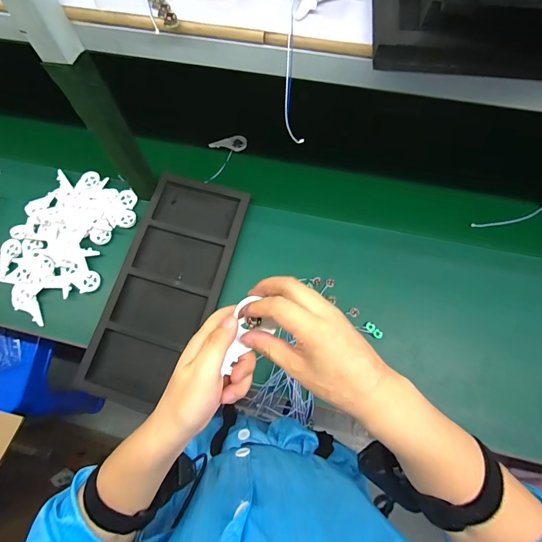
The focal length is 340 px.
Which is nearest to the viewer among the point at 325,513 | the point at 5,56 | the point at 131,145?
the point at 325,513

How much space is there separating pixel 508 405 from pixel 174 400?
676 mm

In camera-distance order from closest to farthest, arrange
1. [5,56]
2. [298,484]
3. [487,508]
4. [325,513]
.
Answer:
[487,508] < [325,513] < [298,484] < [5,56]

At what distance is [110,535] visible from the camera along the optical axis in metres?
0.332

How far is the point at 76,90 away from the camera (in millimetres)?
422

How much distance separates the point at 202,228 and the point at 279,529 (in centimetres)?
54.1

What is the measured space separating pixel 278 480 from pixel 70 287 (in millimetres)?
562

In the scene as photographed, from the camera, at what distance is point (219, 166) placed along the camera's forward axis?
0.814m

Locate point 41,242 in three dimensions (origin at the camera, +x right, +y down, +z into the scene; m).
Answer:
(-0.532, -0.070, 0.716)

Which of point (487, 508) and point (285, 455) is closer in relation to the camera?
point (487, 508)

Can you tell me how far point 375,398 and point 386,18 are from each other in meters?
0.362

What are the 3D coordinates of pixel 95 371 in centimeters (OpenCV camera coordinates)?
(-35.0, 18.9, 65.4)

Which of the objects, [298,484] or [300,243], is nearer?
[298,484]

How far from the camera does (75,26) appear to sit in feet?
1.200

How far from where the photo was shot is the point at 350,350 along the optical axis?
29.6cm

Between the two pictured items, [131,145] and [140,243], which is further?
[140,243]

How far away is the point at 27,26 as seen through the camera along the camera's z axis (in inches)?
12.94

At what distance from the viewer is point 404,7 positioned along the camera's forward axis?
324 millimetres

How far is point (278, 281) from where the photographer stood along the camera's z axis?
0.329 m

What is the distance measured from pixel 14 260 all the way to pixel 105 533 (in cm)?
61.2

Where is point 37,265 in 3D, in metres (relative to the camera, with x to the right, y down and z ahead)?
(-0.525, -0.017, 0.700)

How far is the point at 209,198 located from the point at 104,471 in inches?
22.01

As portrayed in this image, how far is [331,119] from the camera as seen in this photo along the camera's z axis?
35.61 inches
